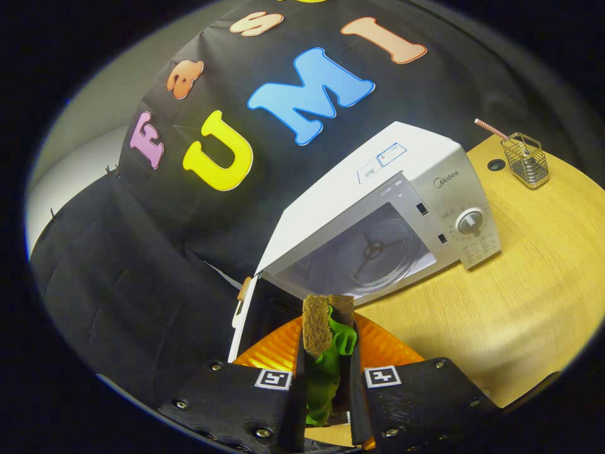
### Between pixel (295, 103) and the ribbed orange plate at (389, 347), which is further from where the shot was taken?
pixel (295, 103)

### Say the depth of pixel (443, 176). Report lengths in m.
approx. 0.174 m

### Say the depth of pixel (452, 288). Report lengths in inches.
approx. 10.7 in

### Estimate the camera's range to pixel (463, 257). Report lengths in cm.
approx. 24.3 cm

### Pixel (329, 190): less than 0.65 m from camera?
yes

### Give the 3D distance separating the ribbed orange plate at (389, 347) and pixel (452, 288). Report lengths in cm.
approx. 29.0 cm

